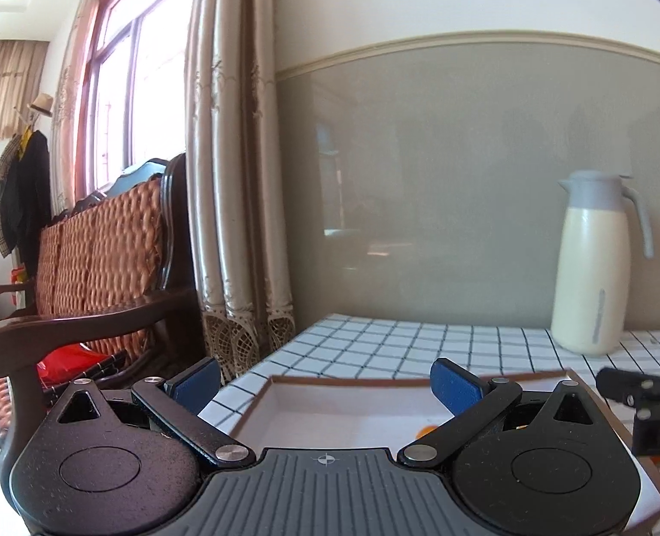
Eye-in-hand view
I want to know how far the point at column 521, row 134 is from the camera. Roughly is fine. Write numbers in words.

forty-seven centimetres

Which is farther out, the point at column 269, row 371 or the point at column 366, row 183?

the point at column 366, row 183

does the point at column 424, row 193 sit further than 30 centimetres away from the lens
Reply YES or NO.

YES

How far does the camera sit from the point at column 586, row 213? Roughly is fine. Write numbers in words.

thirty-five centimetres

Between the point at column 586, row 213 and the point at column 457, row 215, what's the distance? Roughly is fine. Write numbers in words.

twenty-four centimetres

